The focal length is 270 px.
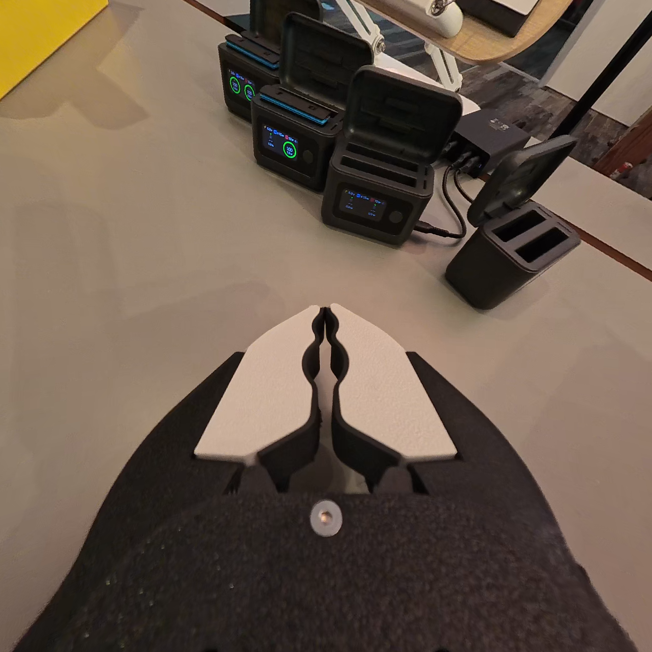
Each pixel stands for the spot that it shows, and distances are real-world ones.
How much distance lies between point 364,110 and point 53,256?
0.230m

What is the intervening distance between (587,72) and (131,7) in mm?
3873

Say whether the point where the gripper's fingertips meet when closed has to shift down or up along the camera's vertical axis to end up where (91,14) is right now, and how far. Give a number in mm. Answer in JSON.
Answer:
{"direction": "up", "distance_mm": 366}

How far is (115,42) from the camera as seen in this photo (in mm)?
318

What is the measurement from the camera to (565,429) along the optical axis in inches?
6.86

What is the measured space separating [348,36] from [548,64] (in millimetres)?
4393

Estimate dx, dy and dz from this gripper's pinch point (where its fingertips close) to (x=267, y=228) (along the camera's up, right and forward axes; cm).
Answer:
(6.9, -4.7, 7.3)

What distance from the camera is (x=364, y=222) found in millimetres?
215

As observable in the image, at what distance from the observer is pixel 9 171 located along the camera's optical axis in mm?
200

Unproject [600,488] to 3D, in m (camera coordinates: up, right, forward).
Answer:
(-0.095, 0.160, 0.159)

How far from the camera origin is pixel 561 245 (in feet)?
0.612

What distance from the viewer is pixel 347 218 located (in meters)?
0.215

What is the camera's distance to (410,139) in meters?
0.208

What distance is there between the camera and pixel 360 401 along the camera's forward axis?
0.077 metres

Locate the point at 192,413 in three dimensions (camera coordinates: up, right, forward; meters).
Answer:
(-0.024, -0.036, 0.073)

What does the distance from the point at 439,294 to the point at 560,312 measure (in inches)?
4.16

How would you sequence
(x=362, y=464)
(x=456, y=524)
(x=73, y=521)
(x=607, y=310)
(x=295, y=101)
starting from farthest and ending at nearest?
(x=607, y=310)
(x=295, y=101)
(x=73, y=521)
(x=362, y=464)
(x=456, y=524)

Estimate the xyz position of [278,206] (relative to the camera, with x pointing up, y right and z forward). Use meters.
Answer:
(0.101, -0.040, 0.231)

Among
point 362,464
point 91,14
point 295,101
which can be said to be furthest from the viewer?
point 91,14

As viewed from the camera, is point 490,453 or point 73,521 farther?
point 73,521

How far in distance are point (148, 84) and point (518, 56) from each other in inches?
172.36

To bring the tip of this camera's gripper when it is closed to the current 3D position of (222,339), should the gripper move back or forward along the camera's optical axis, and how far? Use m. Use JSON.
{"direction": "forward", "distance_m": 0.022}

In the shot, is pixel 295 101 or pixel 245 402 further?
pixel 295 101

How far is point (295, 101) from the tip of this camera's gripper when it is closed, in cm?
17.8

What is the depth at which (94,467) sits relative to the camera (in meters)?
0.125

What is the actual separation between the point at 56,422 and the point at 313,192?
23.5cm

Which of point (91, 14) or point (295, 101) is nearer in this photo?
point (295, 101)
